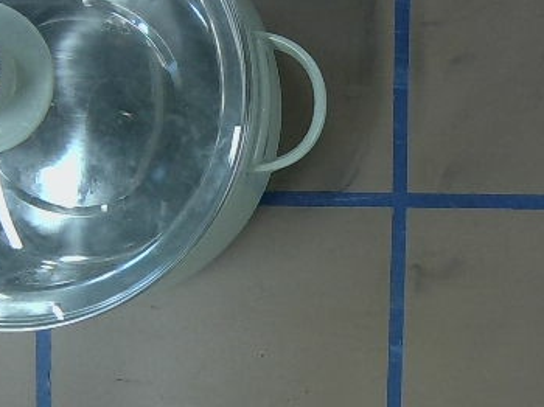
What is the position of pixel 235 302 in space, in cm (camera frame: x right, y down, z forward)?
(-2.5, 6.8, 49.9)

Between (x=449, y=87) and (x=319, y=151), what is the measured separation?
9.8 centimetres

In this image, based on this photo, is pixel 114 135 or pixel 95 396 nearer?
pixel 114 135

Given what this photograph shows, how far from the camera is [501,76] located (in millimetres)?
473

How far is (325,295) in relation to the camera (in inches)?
19.36

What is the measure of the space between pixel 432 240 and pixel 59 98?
0.25m

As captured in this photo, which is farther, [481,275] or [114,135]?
[481,275]

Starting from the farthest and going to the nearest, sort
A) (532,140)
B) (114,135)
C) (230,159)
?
(532,140) > (114,135) > (230,159)

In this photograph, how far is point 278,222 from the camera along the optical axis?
0.49 metres

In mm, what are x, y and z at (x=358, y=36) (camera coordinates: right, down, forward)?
(58, -112, 483)

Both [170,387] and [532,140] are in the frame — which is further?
[170,387]

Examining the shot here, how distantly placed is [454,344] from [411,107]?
0.17 metres

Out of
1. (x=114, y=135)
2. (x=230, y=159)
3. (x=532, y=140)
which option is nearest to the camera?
(x=230, y=159)

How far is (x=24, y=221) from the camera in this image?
0.41 metres

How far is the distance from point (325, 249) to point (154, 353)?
0.14 meters

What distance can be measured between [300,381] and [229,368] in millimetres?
50

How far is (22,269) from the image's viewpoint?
15.79 inches

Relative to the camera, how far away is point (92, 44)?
0.40 meters

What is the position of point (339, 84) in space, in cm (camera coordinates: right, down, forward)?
(4.6, -8.0, 48.6)

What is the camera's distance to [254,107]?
37.3cm

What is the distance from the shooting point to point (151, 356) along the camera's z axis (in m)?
0.51

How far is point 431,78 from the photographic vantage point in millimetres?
479

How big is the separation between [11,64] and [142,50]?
8.6cm
